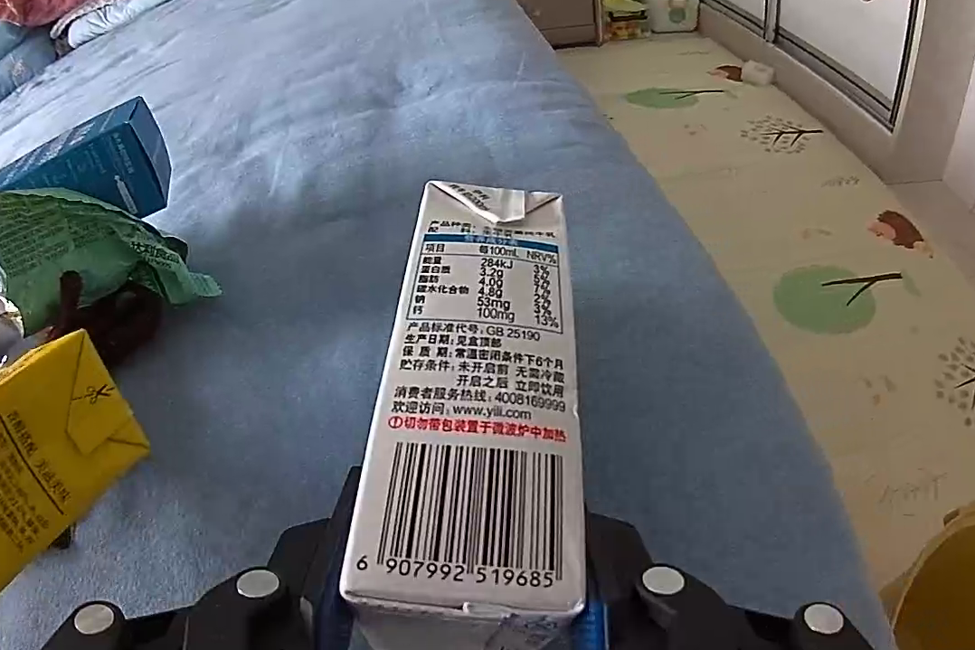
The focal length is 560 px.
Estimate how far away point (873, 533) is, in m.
0.534
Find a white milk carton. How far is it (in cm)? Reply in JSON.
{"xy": [467, 539], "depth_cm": 8.0}
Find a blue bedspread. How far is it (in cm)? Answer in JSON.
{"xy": [366, 65], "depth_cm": 37.7}
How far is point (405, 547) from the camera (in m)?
0.079
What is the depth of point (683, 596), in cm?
7.3
